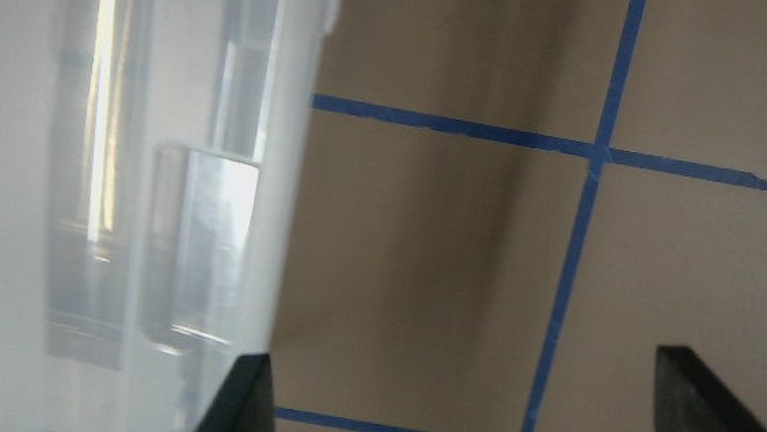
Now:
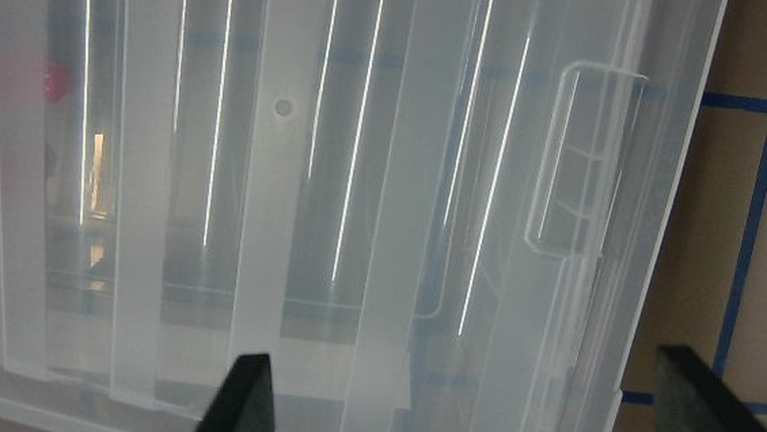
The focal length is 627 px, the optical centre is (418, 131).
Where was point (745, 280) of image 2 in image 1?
[559, 331]
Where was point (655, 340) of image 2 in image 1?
[464, 386]
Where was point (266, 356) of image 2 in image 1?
on the gripper
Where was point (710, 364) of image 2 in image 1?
[520, 414]
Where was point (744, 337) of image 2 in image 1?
[557, 389]
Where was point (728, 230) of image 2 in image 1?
[540, 278]
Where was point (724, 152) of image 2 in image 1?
[536, 196]
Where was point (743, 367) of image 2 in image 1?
[556, 419]
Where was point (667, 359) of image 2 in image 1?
on the gripper
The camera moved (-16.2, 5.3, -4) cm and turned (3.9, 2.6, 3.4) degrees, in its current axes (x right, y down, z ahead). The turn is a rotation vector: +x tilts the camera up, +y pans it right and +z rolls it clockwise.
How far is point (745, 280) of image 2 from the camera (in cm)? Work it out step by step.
In image 1: (559, 331)
Lens distortion: small
With the camera's turn undone = (559, 331) rotated by (-3.9, -2.6, -3.4) degrees = (545, 369)
Shift in x = 545 − 745 = -200 px
Pixels from centre = 545 − 418 = 127 px
Depth = (focal length × move right − pixels from centre × move ahead) ÷ shift = (627 × (-16.2) − 127 × (-4)) ÷ (-200) = (-10157.4 − (-508)) ÷ (-200) = -9649.4 ÷ (-200) = 48.2 cm
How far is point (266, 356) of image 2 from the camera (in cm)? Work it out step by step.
In image 1: it moves with the camera, so can't triangulate
Depth ≈ 14.3 cm
